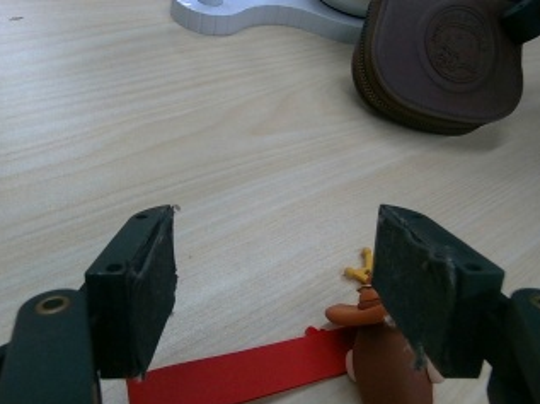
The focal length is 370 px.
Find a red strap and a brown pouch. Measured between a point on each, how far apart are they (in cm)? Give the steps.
Red strap: at (222, 380), depth: about 12.8 cm
Brown pouch: at (436, 55), depth: about 23.9 cm
Offset in the image plane: about 20.6 cm
Depth offset = 23.9 - 12.8 = 11.1 cm
Distance = sqrt(offset in the image plane^2 + depth offset^2) = sqrt(20.6^2 + 11.1^2) = 23.4 cm
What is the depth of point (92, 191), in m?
0.171
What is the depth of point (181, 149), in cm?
19.8
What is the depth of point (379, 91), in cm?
23.9
